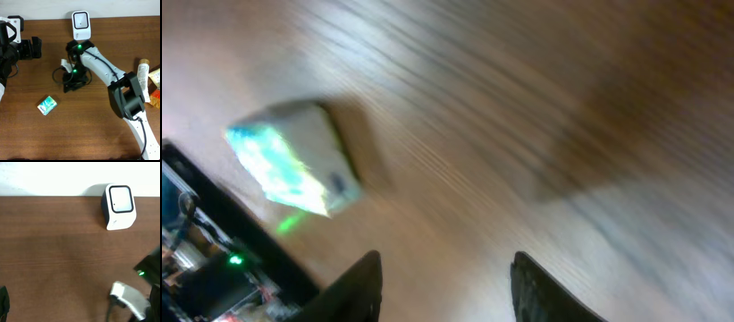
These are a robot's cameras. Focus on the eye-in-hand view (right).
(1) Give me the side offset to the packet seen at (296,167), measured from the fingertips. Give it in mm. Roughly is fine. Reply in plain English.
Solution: Approximately 74 mm to the left.
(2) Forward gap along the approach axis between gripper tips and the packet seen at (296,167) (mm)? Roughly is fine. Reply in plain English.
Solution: Something like 56 mm.
